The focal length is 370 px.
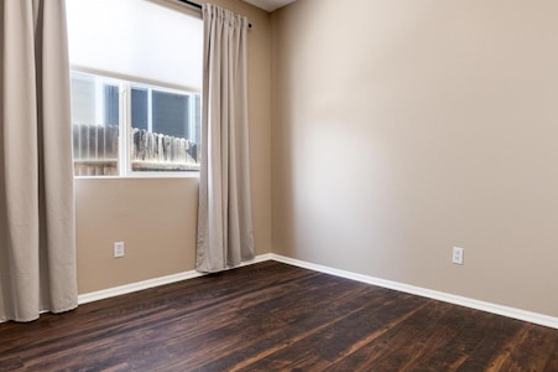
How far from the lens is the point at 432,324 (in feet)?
7.48

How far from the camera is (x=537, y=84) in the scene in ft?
7.16

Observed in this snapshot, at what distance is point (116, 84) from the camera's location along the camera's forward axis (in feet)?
9.89

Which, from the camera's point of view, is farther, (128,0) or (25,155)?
(128,0)

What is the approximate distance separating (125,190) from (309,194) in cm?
164

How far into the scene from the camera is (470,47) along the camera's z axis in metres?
2.48

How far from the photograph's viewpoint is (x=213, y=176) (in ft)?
11.2

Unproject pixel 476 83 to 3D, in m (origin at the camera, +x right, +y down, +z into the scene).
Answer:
(1.37, -0.70, 2.46)

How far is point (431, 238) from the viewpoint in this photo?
275 centimetres

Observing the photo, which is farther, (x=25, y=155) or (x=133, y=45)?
(x=133, y=45)

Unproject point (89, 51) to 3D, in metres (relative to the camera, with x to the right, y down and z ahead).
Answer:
(-1.38, -0.99, 2.83)

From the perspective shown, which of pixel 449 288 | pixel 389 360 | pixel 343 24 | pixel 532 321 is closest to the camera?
pixel 389 360

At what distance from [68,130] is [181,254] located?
1.37 meters

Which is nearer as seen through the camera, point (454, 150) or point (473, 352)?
point (473, 352)

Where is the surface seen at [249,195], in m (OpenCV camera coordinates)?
(-0.29, 0.09, 3.77)

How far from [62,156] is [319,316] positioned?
204cm

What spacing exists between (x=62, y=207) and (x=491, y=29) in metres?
3.13

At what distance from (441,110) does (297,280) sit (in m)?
1.83

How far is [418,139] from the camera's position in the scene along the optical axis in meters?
2.79

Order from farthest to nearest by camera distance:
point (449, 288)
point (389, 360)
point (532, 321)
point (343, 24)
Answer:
point (343, 24) → point (449, 288) → point (532, 321) → point (389, 360)

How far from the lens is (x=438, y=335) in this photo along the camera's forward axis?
2121 millimetres

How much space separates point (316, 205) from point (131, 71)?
6.48 feet

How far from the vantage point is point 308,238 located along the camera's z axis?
3.71m
